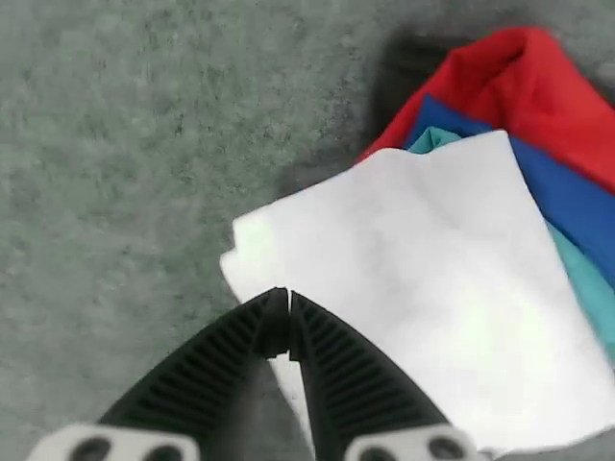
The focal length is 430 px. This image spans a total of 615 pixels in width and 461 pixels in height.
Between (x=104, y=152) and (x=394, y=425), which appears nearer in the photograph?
(x=394, y=425)

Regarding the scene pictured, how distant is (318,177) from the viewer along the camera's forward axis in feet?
0.86

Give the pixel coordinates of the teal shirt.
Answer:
(577, 279)

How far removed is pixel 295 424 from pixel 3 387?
177mm

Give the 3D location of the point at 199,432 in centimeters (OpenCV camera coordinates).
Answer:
(-2.1, 3.7, 7.9)

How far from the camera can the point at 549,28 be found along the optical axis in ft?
0.88

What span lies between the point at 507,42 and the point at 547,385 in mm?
177

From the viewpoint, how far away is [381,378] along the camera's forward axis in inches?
3.68

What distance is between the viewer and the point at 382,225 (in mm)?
212

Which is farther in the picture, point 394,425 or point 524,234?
point 524,234

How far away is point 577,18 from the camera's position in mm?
270

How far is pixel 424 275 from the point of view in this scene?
0.21 m

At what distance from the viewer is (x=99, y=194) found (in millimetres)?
249

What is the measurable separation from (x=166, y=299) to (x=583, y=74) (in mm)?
295

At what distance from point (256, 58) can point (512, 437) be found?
0.25 metres

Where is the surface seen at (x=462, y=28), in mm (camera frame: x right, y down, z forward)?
(88, -122, 262)

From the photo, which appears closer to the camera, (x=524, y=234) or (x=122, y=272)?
(x=524, y=234)

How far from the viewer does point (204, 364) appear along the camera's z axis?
96 millimetres
